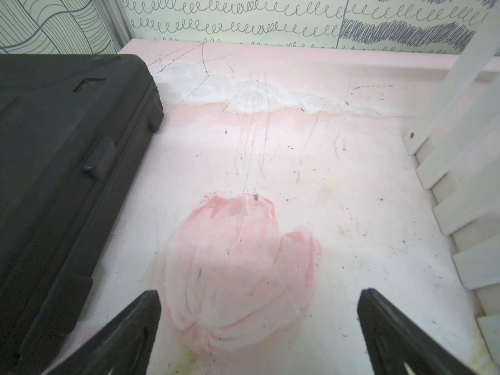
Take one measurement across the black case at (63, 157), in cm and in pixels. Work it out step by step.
Actual size ≈ 22.0 cm
Edges: (63, 55), (63, 341)
Apparent size = 341 − 55 = 286 px
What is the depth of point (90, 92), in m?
0.164
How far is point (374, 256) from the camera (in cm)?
15.4
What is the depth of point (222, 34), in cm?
38.2
